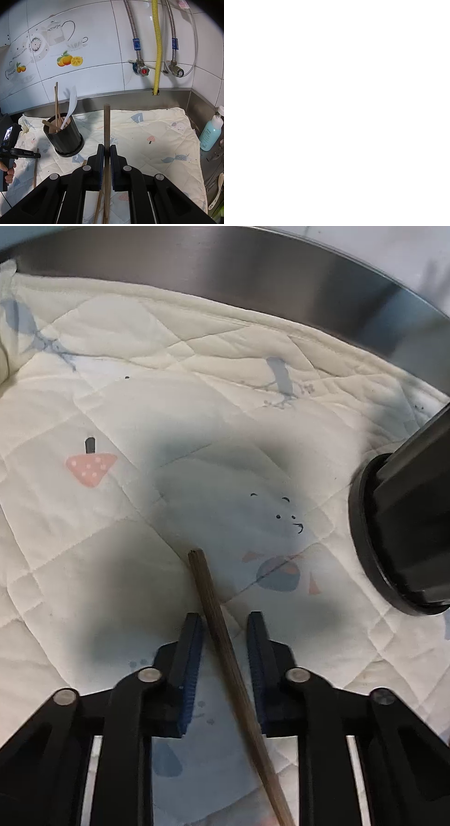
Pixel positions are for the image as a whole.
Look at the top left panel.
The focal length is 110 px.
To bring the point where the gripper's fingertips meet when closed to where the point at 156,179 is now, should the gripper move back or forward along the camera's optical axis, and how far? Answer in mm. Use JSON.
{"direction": "back", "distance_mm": 65}

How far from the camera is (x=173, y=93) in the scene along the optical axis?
0.38m

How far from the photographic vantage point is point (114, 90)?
0.40 metres

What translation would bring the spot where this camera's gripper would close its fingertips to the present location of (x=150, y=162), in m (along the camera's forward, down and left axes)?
(0.136, 0.095, -0.120)

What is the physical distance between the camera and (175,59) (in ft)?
0.94

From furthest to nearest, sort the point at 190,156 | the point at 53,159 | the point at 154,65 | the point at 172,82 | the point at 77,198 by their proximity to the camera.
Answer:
the point at 172,82 → the point at 154,65 → the point at 53,159 → the point at 190,156 → the point at 77,198

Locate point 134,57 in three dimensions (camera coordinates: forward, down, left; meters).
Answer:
(0.333, -0.191, -0.080)

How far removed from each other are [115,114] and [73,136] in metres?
0.18

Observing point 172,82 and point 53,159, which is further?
point 172,82

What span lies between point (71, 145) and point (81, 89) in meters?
0.22

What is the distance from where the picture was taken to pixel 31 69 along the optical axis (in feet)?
1.06

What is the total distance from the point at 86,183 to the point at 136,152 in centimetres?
26.3

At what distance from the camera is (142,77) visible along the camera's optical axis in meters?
0.38

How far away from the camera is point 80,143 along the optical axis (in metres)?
0.34

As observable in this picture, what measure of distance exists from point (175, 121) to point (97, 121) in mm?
313

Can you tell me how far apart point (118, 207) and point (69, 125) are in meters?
0.25

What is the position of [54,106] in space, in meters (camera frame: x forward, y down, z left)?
(0.402, -0.028, 0.245)

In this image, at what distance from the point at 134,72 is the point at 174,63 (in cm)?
15.6

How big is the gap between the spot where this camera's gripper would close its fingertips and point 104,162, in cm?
2.0

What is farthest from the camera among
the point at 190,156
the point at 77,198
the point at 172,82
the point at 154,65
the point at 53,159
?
the point at 172,82

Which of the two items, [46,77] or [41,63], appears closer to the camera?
[41,63]

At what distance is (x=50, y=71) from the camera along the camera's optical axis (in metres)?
0.34

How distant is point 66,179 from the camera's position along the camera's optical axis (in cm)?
6.3

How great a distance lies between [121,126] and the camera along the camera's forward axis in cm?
39.7

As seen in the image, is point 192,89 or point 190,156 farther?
point 192,89

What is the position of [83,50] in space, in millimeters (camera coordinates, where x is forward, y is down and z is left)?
(313, -215, 97)

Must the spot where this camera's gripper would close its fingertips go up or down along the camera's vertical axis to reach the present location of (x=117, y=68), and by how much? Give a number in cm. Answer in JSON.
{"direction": "up", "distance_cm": 20.2}
